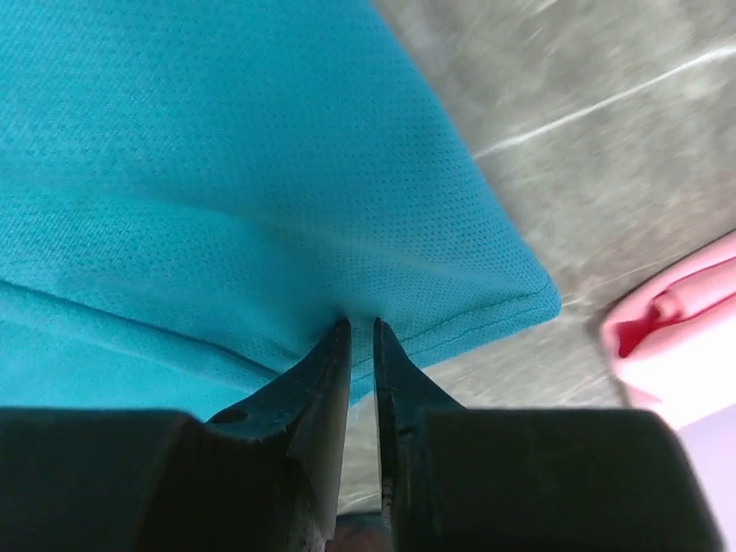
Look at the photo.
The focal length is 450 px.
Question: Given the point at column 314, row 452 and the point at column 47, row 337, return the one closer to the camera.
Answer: point at column 314, row 452

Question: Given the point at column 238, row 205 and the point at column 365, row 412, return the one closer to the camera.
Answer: point at column 238, row 205

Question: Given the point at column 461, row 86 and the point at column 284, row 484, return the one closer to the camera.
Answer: point at column 284, row 484

